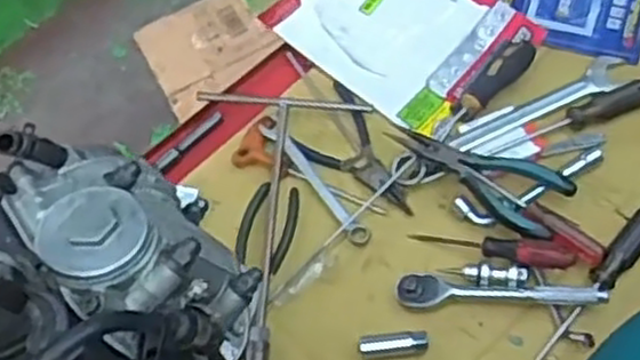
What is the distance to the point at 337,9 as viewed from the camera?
0.986 m

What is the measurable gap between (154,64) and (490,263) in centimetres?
118.8

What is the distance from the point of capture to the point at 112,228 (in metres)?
0.424

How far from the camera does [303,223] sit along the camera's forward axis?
872 millimetres

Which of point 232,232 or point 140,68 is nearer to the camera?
point 232,232

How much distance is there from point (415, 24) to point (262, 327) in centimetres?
39.3

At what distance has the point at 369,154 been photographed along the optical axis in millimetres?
892

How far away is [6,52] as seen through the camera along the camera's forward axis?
186.2 centimetres

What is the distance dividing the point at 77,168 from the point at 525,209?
0.486 meters

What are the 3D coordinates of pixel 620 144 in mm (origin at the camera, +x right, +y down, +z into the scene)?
(311, -37, 866)

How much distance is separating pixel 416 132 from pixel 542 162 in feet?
0.441

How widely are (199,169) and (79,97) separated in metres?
1.037

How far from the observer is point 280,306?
834mm

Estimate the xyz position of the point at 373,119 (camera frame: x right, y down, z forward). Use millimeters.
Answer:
(57, -65, 908)

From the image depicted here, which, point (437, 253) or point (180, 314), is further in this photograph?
point (437, 253)

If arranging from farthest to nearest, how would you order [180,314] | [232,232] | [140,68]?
[140,68]
[232,232]
[180,314]

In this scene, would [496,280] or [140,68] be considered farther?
[140,68]

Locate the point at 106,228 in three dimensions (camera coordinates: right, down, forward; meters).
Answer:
(-0.104, 0.023, 0.424)

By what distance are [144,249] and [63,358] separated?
0.271 ft

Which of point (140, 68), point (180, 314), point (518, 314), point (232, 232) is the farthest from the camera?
point (140, 68)

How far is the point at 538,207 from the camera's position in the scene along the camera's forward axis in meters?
0.828

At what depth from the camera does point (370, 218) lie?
2.822 ft

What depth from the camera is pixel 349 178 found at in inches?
34.92
